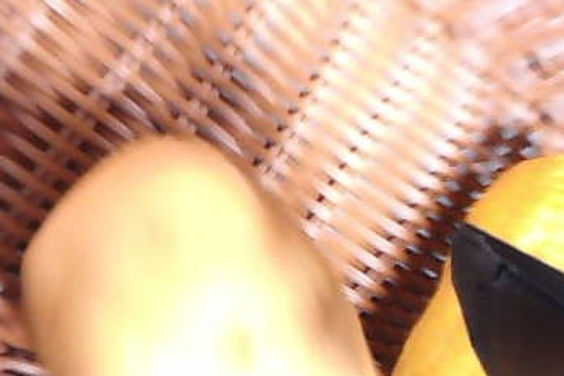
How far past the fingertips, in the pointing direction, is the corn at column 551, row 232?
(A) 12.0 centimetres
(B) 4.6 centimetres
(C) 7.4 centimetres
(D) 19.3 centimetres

B

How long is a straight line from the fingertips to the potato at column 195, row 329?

1.5 centimetres

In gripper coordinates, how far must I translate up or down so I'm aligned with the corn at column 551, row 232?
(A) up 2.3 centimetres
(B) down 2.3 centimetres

B

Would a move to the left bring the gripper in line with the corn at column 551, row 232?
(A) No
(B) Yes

A

